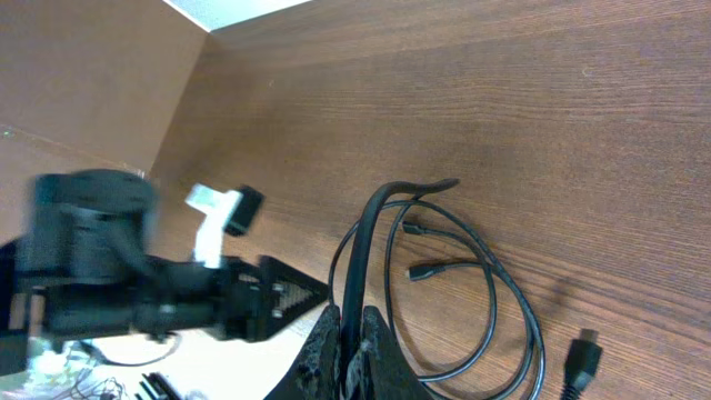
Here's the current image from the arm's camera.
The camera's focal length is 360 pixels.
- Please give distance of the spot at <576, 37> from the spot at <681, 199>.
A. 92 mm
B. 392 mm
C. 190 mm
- C
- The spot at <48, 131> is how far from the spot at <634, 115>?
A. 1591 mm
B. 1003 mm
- B
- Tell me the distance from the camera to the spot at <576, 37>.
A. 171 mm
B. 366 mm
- B
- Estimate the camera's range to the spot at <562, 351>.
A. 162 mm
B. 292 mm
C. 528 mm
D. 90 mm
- B
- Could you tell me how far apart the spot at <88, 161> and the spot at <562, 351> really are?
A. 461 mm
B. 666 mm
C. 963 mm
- C
